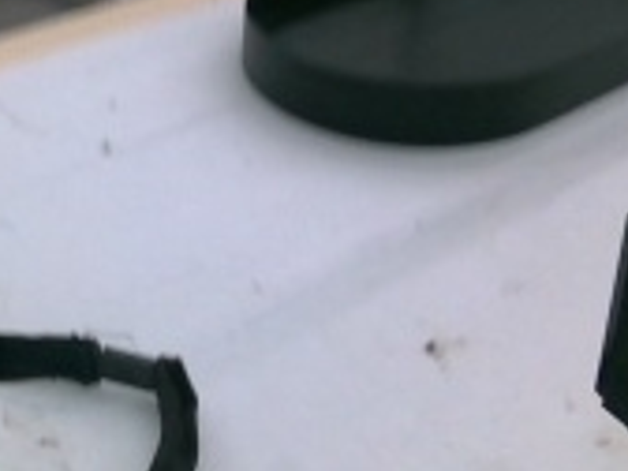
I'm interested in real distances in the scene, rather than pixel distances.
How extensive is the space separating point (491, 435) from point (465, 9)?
0.272 meters

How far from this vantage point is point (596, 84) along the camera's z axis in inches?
14.23

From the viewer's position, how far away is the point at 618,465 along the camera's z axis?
0.228 m

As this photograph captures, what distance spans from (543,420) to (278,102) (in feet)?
0.573

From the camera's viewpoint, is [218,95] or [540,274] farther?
[218,95]

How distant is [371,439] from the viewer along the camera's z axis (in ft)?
0.746

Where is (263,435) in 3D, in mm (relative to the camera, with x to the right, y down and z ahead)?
(-15, 55, 225)

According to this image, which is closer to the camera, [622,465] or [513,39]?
[622,465]

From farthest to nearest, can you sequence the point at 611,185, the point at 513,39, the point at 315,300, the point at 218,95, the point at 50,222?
the point at 513,39, the point at 218,95, the point at 611,185, the point at 50,222, the point at 315,300

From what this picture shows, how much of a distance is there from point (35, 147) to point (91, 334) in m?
0.112

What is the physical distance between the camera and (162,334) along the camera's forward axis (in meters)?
0.250

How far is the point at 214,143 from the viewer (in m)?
0.334

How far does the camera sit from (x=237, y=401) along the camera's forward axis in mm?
233

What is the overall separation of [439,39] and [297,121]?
106 mm

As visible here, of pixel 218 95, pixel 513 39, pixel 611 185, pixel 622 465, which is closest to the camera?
pixel 622 465

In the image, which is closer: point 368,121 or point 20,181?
point 20,181

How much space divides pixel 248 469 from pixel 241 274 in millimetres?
76

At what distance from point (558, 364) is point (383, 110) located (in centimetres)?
12.2

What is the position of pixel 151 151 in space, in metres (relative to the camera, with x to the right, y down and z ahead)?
(-0.067, -0.035, 0.327)

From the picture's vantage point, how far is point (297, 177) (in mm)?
318

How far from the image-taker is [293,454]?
221 mm

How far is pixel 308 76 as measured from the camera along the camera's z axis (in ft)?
1.076

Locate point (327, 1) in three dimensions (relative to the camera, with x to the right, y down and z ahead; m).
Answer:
(0.005, -0.123, 0.430)
